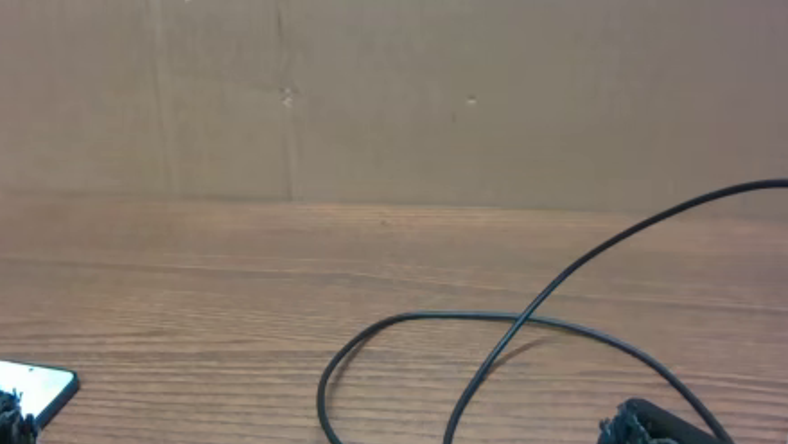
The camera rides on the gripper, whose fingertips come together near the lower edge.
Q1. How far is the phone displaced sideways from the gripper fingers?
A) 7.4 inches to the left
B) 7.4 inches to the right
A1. A

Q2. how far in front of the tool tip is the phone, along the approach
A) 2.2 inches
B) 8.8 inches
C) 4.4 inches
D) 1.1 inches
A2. B

